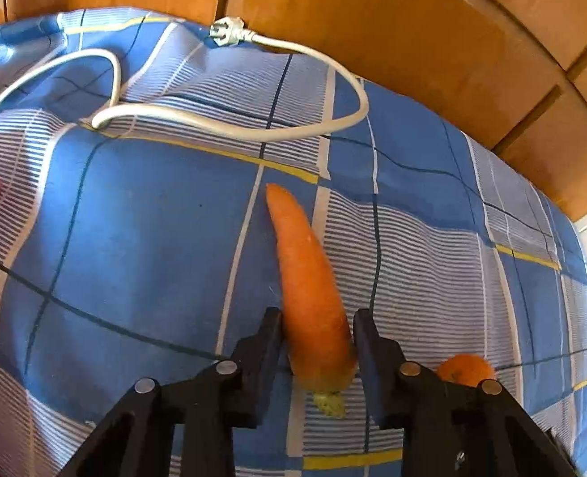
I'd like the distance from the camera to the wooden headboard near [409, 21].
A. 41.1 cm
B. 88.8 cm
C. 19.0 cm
C.
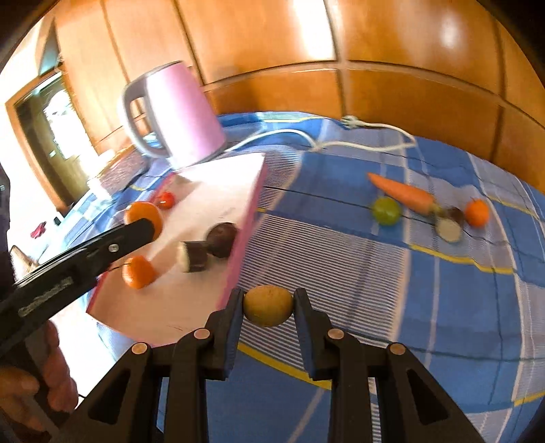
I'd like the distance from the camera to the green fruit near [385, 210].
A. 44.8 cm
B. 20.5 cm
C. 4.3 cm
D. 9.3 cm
B.
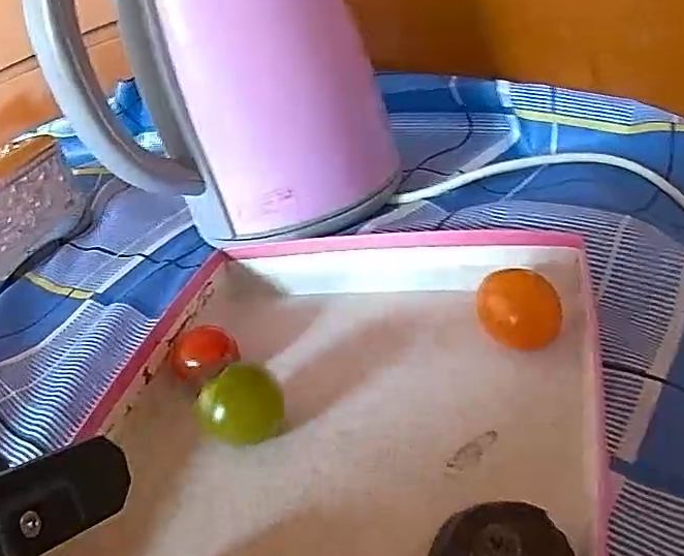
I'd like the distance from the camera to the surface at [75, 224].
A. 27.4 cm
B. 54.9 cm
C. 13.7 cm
B.
